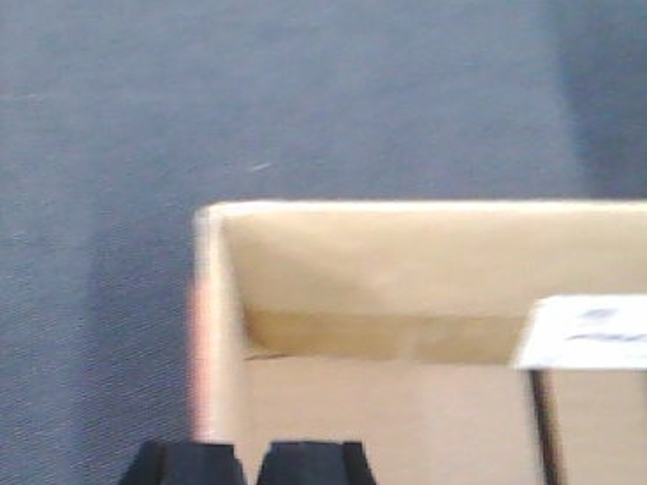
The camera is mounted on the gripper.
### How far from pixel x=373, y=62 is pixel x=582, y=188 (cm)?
About 10.9 cm

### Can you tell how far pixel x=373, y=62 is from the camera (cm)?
About 41.2 cm

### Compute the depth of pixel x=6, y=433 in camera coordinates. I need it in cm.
About 32.2 cm

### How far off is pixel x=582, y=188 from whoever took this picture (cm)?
About 39.4 cm

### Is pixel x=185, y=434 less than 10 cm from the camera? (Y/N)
N

